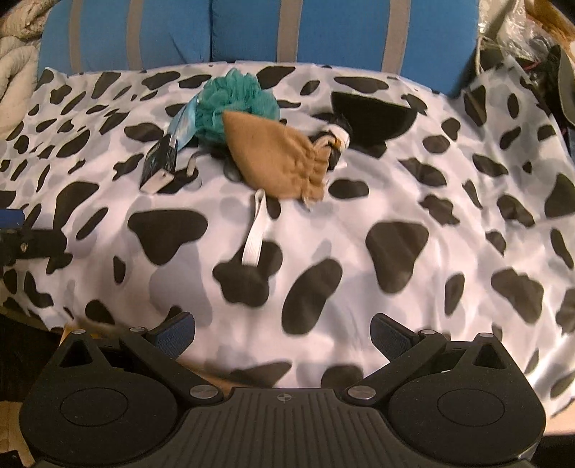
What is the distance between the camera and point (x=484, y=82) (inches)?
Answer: The distance between the lens and point (x=484, y=82) is 13.7 in.
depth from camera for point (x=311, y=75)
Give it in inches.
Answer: The range from the camera to point (x=311, y=75) is 18.2 in.
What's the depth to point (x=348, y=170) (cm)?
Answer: Measured from the camera, point (x=348, y=170) is 33.3 cm away.
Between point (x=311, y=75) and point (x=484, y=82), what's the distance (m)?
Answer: The vector from point (x=311, y=75) to point (x=484, y=82) has a length of 0.368 m.
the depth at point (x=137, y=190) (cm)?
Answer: The camera is separated from point (x=137, y=190) by 31.9 cm.
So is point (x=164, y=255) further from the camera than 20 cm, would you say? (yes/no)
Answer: yes
